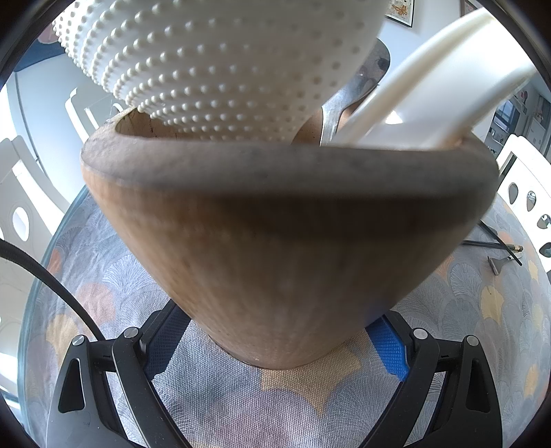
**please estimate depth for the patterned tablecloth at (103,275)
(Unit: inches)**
5.1 inches

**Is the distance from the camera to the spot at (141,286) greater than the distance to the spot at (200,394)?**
yes

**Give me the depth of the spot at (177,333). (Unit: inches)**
3.3 inches

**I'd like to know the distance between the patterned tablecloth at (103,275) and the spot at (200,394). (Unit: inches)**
4.7 inches

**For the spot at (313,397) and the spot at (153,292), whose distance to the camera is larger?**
the spot at (153,292)

